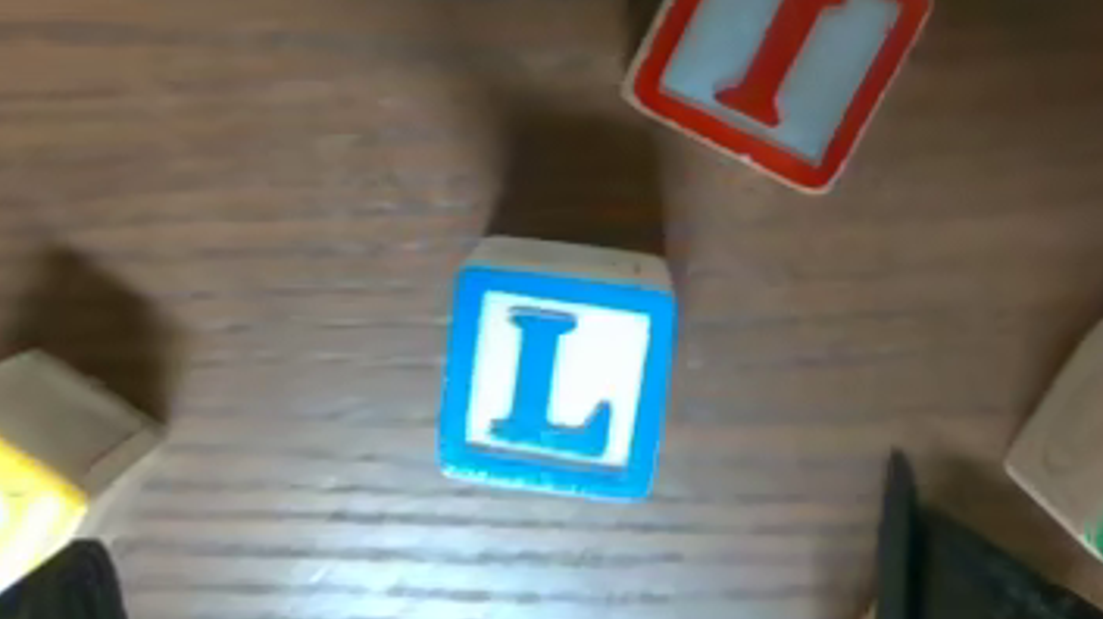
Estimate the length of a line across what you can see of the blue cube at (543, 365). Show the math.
Physical span ~ 3.0 cm
Endpoints: (447, 352), (667, 382)
Apparent span = sqrt((667 - 447)**2 + (382 - 352)**2) = 222 px
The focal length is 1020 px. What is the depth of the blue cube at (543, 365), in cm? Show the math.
Distance from the camera = focal length * physical span / apparent span = 1020 * 3.0 / 222 = 13.8 cm
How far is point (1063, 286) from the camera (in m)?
0.157
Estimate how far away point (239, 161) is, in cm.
17.1
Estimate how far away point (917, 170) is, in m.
0.158
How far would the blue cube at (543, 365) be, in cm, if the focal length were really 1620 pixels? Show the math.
Distance from the camera = focal length * physical span / apparent span = 1620 * 3.0 / 222 = 21.9 cm
